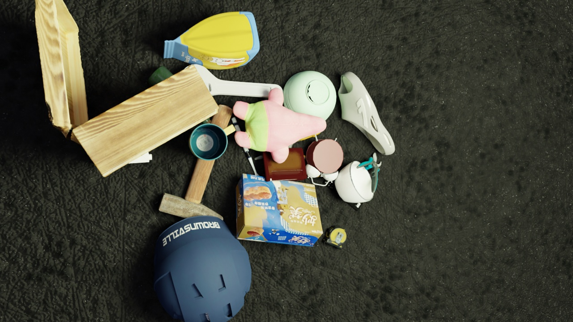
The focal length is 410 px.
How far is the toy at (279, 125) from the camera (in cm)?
103.0
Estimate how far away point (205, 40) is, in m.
0.91
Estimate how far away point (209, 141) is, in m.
0.92
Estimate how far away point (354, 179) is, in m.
1.10
